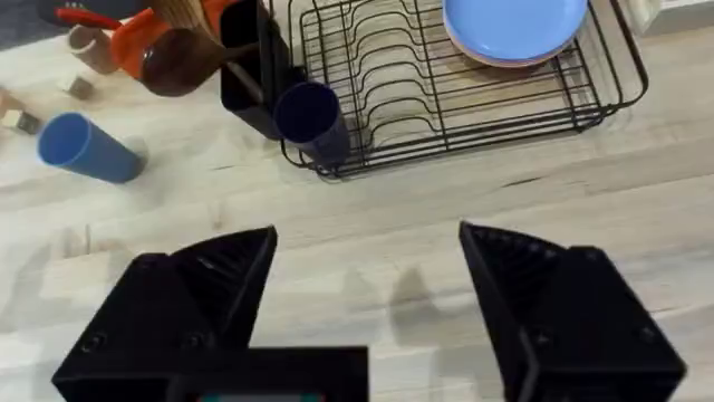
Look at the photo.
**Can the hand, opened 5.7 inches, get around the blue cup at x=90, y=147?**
yes

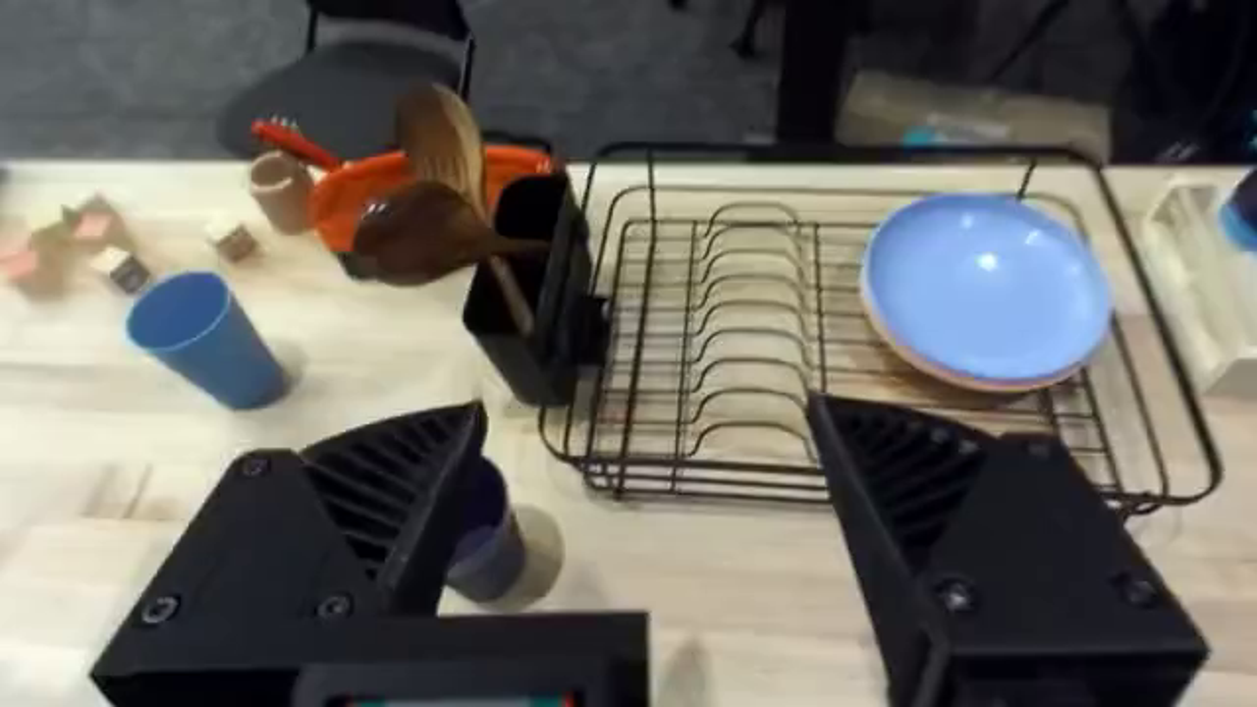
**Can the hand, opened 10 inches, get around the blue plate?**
yes

